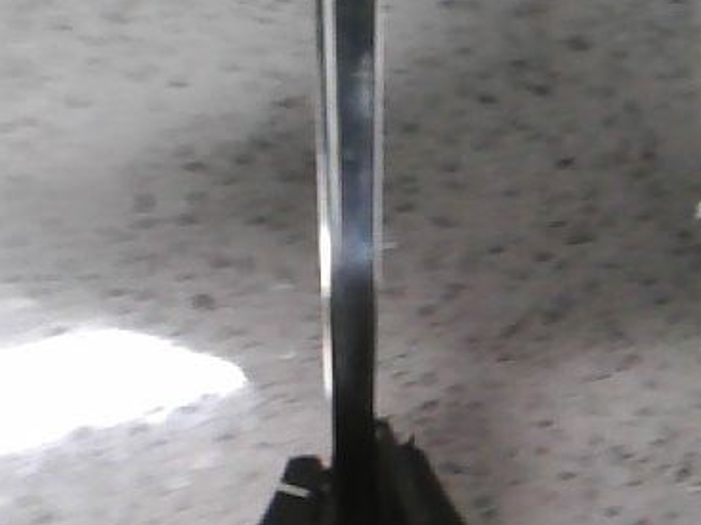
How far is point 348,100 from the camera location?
0.090 metres

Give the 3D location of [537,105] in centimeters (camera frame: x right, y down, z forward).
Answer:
(3.4, -2.8, 17.0)

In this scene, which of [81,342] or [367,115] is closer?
[367,115]

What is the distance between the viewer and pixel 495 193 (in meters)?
0.173

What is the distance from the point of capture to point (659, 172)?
174 mm

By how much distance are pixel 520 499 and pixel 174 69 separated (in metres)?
0.105

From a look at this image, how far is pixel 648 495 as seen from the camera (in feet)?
0.611

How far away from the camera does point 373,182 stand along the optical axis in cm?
9.5

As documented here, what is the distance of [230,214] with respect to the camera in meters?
0.171

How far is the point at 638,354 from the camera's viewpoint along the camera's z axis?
7.11 inches

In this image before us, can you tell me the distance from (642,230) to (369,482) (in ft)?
0.308

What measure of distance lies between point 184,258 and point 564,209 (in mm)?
71

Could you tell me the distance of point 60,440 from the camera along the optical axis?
17.7 centimetres

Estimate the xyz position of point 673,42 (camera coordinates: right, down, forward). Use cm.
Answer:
(5.8, -3.9, 17.0)

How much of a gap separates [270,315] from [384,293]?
22 millimetres

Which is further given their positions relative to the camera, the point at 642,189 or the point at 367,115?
the point at 642,189

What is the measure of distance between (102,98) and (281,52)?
3.3 centimetres

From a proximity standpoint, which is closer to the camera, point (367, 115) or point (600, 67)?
point (367, 115)

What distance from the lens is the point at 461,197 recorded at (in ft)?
0.566

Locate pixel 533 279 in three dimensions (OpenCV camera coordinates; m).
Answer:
(0.034, 0.003, 0.176)

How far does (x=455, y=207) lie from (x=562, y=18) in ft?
0.125
